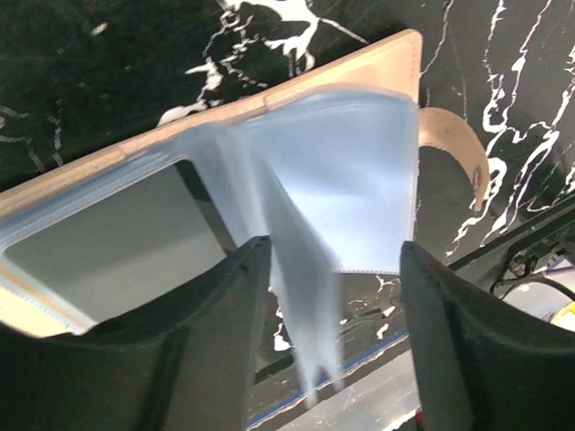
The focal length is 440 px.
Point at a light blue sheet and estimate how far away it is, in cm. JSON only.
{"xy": [344, 179], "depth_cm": 15.5}
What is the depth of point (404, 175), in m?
0.163
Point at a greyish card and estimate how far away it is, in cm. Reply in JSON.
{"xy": [114, 241], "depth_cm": 13.2}
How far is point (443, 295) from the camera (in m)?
0.093
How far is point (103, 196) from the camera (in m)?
0.121
